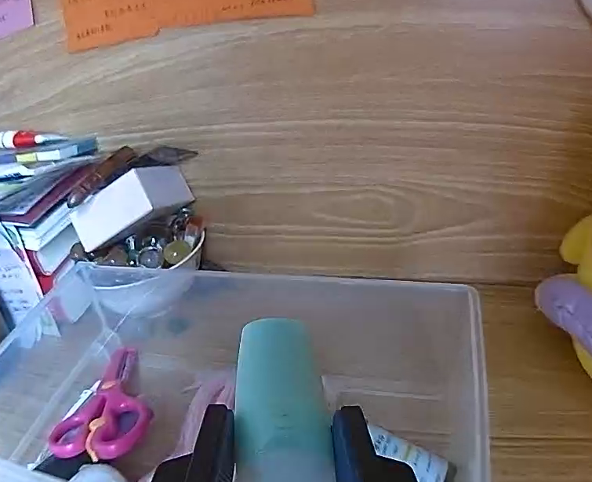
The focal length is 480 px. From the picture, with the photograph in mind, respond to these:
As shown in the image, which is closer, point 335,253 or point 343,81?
point 343,81

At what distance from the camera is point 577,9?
0.261 m

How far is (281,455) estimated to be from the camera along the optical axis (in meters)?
0.103

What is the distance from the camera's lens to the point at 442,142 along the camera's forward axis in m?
0.336

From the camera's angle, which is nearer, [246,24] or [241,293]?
[241,293]

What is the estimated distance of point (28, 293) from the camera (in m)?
0.352

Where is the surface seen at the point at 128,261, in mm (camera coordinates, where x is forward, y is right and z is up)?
(348, -125, -13)

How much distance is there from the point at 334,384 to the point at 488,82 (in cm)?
22.9

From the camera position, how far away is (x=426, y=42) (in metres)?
0.305

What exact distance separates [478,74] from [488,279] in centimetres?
16.5

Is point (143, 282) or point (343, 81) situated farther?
point (343, 81)

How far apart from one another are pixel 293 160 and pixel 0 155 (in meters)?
0.258

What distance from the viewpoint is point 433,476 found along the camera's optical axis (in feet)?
0.603

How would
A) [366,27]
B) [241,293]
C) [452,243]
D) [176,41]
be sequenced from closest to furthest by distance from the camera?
[241,293] → [366,27] → [176,41] → [452,243]

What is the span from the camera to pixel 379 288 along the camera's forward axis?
0.859 feet

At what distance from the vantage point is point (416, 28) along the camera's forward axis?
302 mm

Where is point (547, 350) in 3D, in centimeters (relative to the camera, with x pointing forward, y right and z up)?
(30.1, 17.7, -7.1)

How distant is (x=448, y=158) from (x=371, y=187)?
0.208 feet

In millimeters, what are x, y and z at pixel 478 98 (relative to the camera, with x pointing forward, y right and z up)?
(314, 127, 102)

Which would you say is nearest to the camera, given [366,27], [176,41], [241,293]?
[241,293]

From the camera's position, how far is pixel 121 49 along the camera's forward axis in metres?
0.353

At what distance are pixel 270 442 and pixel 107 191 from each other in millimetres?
278

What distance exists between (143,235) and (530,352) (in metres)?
0.299
